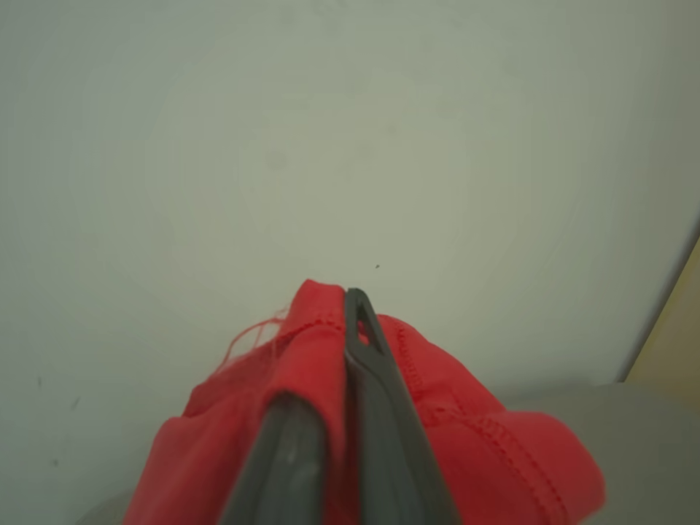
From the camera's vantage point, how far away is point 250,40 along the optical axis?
332mm

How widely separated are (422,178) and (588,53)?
0.856 ft

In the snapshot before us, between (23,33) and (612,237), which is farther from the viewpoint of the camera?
(612,237)

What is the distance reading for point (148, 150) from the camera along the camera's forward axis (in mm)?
339

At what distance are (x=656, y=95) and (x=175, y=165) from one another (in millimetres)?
642

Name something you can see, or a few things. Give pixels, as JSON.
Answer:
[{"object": "red garment", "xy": [515, 452]}]

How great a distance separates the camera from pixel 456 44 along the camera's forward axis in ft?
1.270

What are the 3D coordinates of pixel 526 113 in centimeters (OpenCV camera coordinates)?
(21.7, -18.4, 44.1)

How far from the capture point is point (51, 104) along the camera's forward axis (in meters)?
0.308

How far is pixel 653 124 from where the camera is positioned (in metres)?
0.511

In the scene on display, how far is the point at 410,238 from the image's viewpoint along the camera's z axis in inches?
18.36

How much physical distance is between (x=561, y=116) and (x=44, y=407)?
729mm

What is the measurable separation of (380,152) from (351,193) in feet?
0.185

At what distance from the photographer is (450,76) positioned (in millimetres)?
396

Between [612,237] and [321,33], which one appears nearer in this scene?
[321,33]

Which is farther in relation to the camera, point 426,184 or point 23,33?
point 426,184

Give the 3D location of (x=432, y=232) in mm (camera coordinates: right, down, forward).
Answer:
(111, -40, 476)

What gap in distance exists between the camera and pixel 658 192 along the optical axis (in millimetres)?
576
